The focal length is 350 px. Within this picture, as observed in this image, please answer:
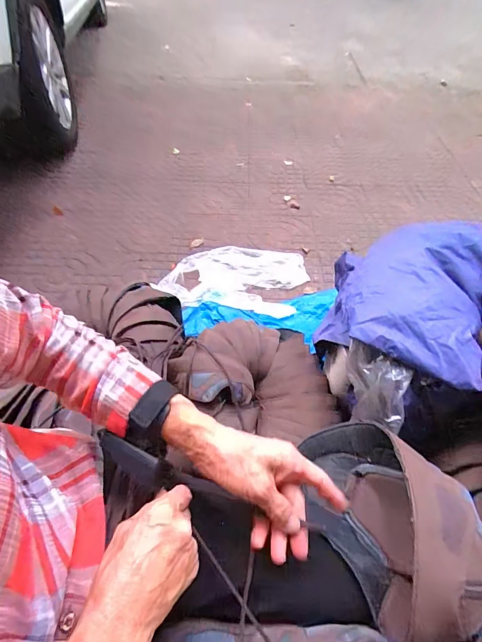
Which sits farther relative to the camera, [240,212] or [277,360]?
[240,212]

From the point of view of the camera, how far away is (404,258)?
25.66 inches

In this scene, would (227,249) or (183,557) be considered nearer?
(183,557)

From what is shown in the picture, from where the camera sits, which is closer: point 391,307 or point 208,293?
point 391,307

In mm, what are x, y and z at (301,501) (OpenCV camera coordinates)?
(57, 170, 329)

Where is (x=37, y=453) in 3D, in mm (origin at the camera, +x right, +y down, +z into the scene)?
(-204, 133, 351)

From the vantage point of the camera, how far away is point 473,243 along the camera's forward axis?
2.297ft

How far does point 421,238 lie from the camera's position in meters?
0.68

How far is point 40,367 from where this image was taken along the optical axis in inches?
12.79

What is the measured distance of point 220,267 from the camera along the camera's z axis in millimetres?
1159

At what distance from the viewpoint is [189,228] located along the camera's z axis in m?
1.35

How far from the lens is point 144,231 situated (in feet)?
4.49

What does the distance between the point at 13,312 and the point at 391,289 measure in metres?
0.56

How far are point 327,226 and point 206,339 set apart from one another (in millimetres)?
844

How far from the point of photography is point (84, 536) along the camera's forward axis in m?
0.33

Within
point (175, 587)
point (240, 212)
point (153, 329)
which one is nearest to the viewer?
point (175, 587)

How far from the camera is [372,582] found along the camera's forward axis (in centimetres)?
34.0

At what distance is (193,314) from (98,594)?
2.722 ft

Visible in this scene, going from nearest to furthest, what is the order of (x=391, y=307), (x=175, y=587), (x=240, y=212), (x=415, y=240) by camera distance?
1. (x=175, y=587)
2. (x=391, y=307)
3. (x=415, y=240)
4. (x=240, y=212)

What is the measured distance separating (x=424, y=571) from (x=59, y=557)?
0.963 ft

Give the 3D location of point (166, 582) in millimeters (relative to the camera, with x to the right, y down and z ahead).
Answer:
(-56, 196, 263)

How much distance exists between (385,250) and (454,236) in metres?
0.13

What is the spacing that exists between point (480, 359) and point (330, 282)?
61.6 cm
